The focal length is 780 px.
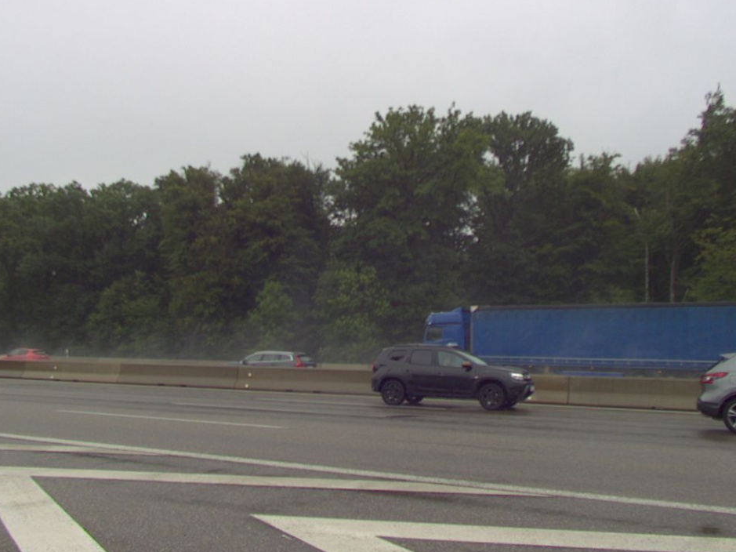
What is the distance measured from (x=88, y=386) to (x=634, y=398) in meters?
21.2

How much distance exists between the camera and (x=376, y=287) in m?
72.9

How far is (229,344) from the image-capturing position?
78333mm

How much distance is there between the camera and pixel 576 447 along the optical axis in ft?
38.3

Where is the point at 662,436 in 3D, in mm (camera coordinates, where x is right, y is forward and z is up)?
(4925, 13475, -2632)

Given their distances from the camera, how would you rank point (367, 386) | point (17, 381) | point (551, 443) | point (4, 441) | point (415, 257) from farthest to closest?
point (415, 257) > point (17, 381) > point (367, 386) > point (551, 443) > point (4, 441)

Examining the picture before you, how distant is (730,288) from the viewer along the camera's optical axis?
6694 cm

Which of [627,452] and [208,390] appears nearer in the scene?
[627,452]

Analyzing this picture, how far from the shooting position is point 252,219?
78.0m

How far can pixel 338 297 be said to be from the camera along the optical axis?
7297cm

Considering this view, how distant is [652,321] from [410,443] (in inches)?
1081

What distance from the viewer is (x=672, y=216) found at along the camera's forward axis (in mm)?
79579

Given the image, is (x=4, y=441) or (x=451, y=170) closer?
(x=4, y=441)

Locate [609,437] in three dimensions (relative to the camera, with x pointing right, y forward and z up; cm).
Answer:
(400, 1327, -262)

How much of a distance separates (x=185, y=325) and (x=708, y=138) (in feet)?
185

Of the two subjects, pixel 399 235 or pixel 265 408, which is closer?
pixel 265 408

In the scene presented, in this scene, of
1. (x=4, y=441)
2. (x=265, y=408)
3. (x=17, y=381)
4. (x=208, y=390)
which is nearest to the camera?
(x=4, y=441)

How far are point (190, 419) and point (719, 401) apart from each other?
10.1 meters

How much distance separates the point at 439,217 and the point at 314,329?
17.3m

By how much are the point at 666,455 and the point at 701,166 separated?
245ft

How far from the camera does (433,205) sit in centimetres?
7271

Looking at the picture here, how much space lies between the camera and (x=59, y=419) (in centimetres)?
1453

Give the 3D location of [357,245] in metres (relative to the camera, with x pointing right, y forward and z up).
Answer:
(-1.16, 74.48, 2.73)
